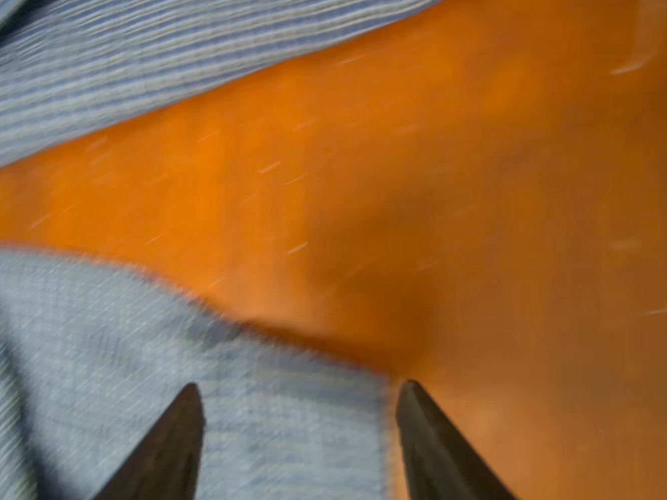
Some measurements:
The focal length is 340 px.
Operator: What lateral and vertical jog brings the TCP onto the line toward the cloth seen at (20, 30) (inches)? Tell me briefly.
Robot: Approximately 5.7 inches left and 3.4 inches up.
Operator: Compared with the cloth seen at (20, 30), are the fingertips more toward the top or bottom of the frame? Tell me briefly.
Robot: The fingertips are closer to the bottom edge than the cloth seen at (20, 30).
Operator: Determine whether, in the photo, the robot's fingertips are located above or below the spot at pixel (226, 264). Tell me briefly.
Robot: The robot's fingertips appear below the spot at pixel (226, 264) in the photo.
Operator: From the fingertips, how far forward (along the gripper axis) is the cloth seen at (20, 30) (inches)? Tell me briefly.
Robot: The cloth seen at (20, 30): 5.3 inches.
